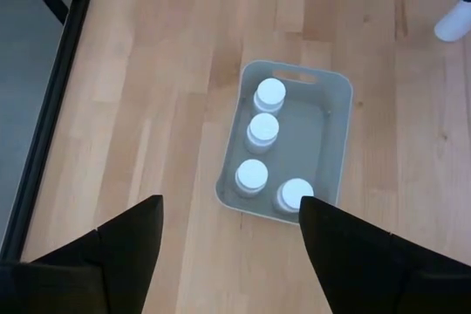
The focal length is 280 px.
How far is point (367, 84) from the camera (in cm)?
43.5
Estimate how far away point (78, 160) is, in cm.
44.9
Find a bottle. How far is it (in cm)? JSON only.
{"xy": [262, 131], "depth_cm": 36.2}
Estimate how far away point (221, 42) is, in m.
0.479
